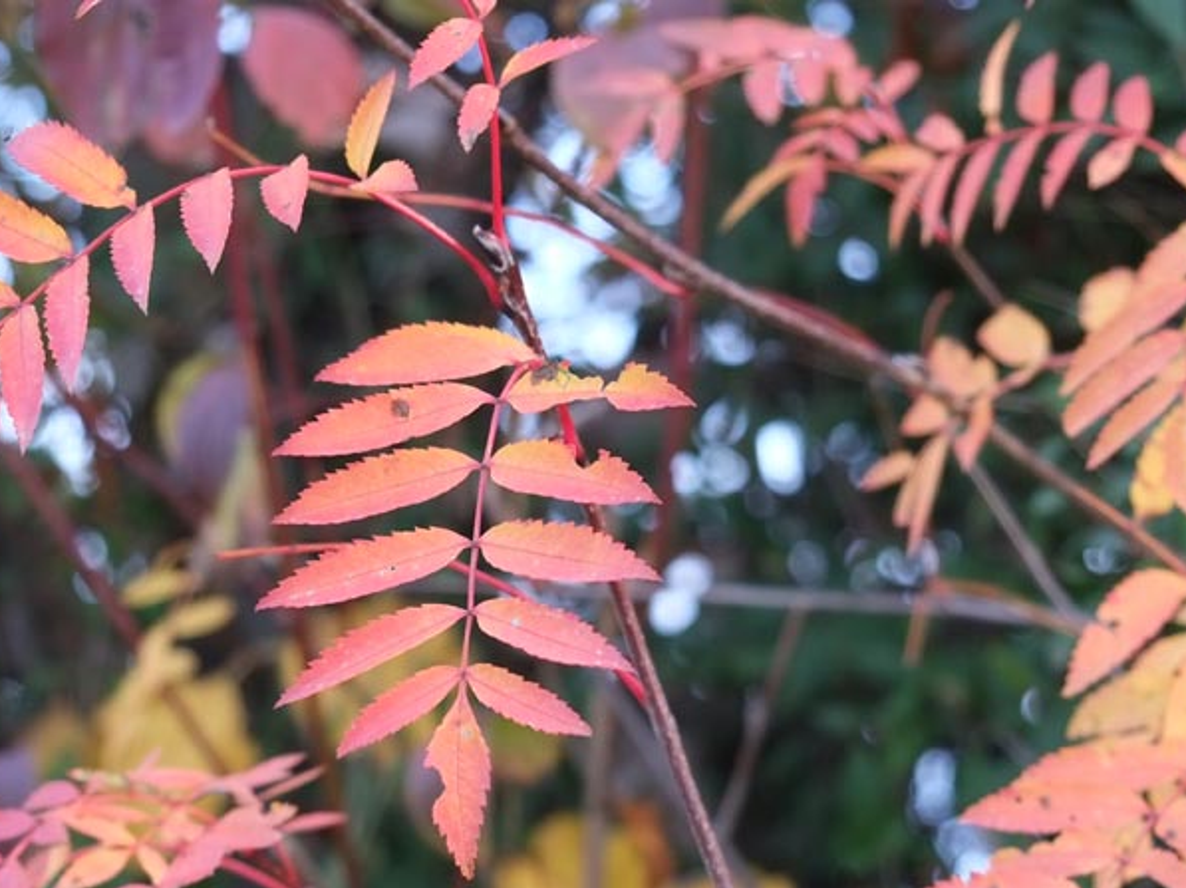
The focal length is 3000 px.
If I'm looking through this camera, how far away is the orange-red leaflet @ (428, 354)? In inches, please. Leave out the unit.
22.9

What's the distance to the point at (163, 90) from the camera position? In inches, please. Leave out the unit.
32.9

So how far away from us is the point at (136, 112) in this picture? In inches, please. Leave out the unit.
33.4

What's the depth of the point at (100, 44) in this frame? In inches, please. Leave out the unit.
34.2

